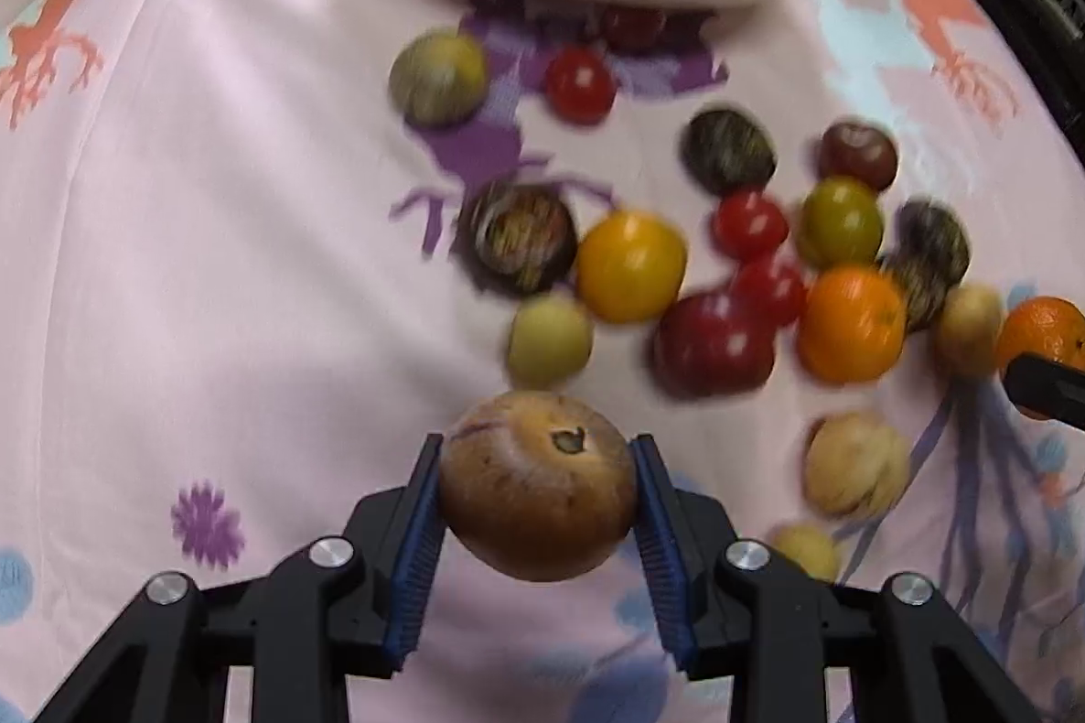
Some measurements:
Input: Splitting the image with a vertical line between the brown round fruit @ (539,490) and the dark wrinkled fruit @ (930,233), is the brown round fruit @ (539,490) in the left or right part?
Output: Left
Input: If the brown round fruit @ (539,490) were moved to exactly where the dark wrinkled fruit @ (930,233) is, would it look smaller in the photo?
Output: Yes
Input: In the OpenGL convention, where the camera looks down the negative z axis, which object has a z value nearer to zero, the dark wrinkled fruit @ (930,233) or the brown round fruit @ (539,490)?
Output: The brown round fruit
